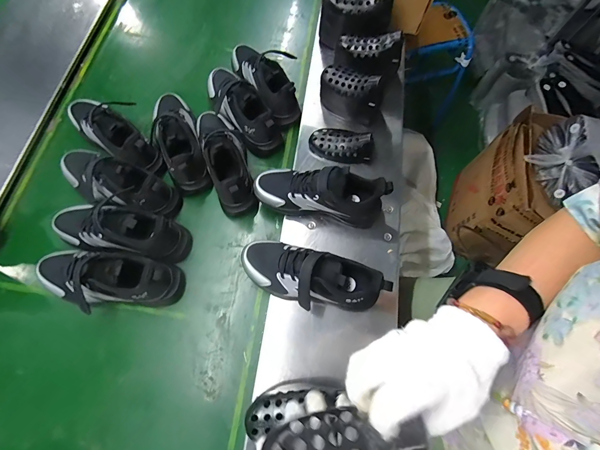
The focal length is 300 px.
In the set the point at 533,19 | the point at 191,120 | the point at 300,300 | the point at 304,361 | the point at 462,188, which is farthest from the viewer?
the point at 533,19

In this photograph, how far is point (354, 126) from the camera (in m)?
0.711

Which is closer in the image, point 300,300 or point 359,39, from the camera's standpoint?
point 300,300

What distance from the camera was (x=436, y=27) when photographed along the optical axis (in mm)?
1103

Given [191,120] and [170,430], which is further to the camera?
[191,120]

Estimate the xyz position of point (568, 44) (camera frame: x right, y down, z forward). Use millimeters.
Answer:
(1245, -839, 1389)

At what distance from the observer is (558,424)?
0.780ft

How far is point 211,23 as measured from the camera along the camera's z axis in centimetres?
85.2

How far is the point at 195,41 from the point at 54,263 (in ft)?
2.162

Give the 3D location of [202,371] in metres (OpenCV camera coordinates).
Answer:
(-0.172, 0.258, 0.527)

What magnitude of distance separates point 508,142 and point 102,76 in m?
1.253

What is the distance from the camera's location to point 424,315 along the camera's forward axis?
68.0cm

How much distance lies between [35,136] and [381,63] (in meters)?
0.773

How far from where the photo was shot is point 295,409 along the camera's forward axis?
1.029ft

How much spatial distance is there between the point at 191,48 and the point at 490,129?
137.0 cm

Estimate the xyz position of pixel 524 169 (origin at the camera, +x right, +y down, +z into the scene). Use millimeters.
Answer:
(719, -179, 958)

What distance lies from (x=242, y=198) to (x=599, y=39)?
186.5cm

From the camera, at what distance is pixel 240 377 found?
1.719 feet

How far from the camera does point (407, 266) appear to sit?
120.6cm

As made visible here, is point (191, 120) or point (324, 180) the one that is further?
point (191, 120)

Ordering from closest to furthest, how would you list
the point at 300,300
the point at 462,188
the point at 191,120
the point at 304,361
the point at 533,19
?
the point at 300,300, the point at 191,120, the point at 304,361, the point at 462,188, the point at 533,19

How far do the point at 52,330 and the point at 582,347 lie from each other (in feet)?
2.432

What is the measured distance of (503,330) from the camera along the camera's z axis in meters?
0.266
